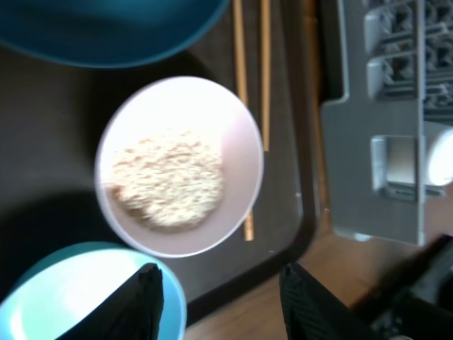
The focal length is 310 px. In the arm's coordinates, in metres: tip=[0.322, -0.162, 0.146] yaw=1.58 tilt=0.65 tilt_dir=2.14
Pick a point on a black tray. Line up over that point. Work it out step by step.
Black tray: pixel (14, 110)
Spot straight below the gripper: (114, 199)
Offset right in the picture ≈ -0.051 m
Offset up in the picture ≈ 0.056 m
Picture right, in the arm's axes = (cos(yaw), sin(yaw)) = (cos(1.58), sin(1.58)) = (-0.009, 1.000)
Picture up, in the arm's axes = (-sin(yaw), cos(yaw)) = (-1.000, -0.009)
Move = offset right × picture right + offset up × picture up = -0.051 × (-0.009, 1.000) + 0.056 × (-1.000, -0.009) = (-0.056, -0.052) m
New position = tip + move = (0.322, -0.162) + (-0.056, -0.052) = (0.266, -0.214) m
Distance to move = √((-0.056)² + (-0.052)²) = 0.076 m
Lined up before the move (within 0.02 m)? 0.076 ≥ 0.02, so no
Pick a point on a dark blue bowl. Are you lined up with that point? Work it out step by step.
Dark blue bowl: pixel (94, 33)
Spot straight below the gripper: (114, 199)
Offset right in the picture ≈ -0.006 m
Offset up in the picture ≈ 0.106 m
Picture right, in the arm's axes = (cos(yaw), sin(yaw)) = (cos(1.58), sin(1.58)) = (-0.009, 1.000)
Picture up, in the arm's axes = (-sin(yaw), cos(yaw)) = (-1.000, -0.009)
Move = offset right × picture right + offset up × picture up = -0.006 × (-0.009, 1.000) + 0.106 × (-1.000, -0.009) = (-0.106, -0.007) m
New position = tip + move = (0.322, -0.162) + (-0.106, -0.007) = (0.216, -0.169) m
Distance to move = √((-0.106)² + (-0.007)²) = 0.106 m
Lined up (within 0.02 m)? 0.106 ≥ 0.02, so no
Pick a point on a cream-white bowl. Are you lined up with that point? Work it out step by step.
Cream-white bowl: pixel (182, 102)
Spot straight below the gripper: (114, 199)
Offset right in the picture ≈ 0.050 m
Offset up in the picture ≈ 0.066 m
Picture right, in the arm's axes = (cos(yaw), sin(yaw)) = (cos(1.58), sin(1.58)) = (-0.009, 1.000)
Picture up, in the arm's axes = (-sin(yaw), cos(yaw)) = (-1.000, -0.009)
Move = offset right × picture right + offset up × picture up = 0.050 × (-0.009, 1.000) + 0.066 × (-1.000, -0.009) = (-0.066, 0.049) m
New position = tip + move = (0.322, -0.162) + (-0.066, 0.049) = (0.256, -0.113) m
Distance to move = √((-0.066)² + 0.049²) = 0.082 m
Lined up (within 0.02 m)? 0.082 ≥ 0.02, so no
